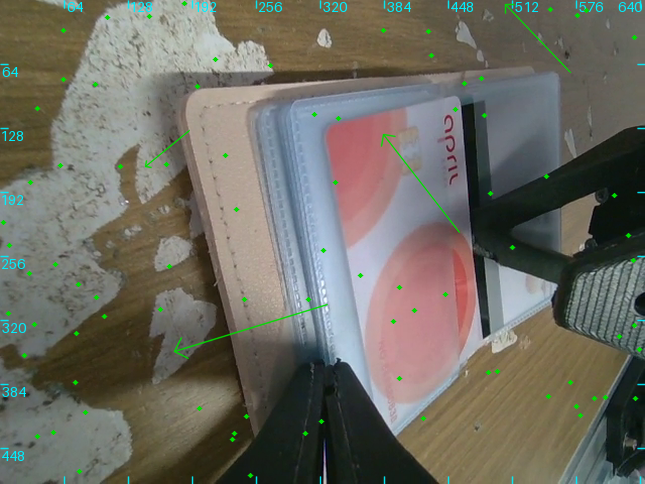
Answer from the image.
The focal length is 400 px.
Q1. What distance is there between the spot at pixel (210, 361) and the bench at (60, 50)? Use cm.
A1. Approx. 6.2 centimetres

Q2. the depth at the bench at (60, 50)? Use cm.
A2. Approx. 6.2 centimetres

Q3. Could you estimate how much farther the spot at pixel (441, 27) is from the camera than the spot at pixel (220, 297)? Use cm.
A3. Approx. 4.4 centimetres

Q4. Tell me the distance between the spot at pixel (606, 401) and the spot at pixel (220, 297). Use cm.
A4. Approx. 35.7 centimetres

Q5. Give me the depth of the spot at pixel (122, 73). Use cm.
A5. Approx. 6.8 centimetres

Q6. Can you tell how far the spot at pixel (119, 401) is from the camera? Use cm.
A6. Approx. 7.2 centimetres

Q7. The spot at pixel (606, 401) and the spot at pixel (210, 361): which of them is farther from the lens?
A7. The spot at pixel (606, 401)

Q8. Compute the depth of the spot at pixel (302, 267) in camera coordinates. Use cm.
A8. Approx. 8.9 centimetres

